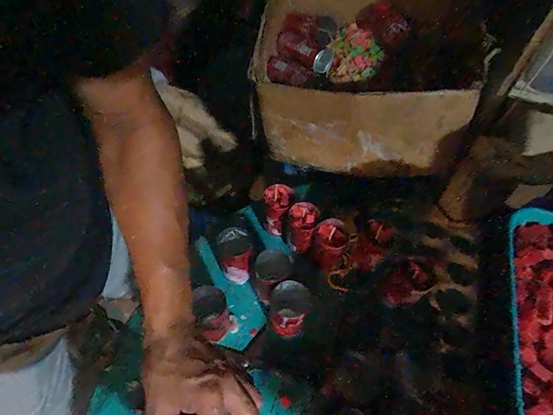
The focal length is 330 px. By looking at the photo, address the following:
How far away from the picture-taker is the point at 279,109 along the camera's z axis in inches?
23.73

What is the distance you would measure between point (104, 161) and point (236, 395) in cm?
27.8

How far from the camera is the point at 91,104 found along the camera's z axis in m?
0.324

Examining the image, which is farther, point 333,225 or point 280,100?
point 280,100

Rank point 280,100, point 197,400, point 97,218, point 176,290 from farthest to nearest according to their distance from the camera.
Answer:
point 280,100 > point 97,218 > point 176,290 > point 197,400

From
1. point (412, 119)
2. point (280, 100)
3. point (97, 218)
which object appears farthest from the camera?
point (280, 100)

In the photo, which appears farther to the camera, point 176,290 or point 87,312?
point 87,312

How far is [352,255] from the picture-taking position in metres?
0.538

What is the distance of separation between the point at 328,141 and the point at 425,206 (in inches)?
8.39

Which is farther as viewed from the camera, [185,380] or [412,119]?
[412,119]

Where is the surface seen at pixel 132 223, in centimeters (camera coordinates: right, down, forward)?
(-15.9, 1.8, 37.0)

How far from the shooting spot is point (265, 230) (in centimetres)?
63.6

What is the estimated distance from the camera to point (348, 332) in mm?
459

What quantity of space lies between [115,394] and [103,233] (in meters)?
0.221

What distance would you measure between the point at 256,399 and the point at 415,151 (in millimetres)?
446

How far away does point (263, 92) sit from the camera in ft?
1.937

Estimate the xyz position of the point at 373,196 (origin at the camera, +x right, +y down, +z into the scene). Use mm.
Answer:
(187, -21, 647)

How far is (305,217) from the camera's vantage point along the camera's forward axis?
1.781ft

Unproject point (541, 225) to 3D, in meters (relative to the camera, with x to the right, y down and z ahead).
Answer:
(0.284, 0.019, 0.359)

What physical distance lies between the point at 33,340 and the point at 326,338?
376 millimetres

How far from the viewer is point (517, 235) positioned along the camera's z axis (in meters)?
0.364

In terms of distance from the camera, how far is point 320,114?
1.931 ft

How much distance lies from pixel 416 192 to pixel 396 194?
38 mm
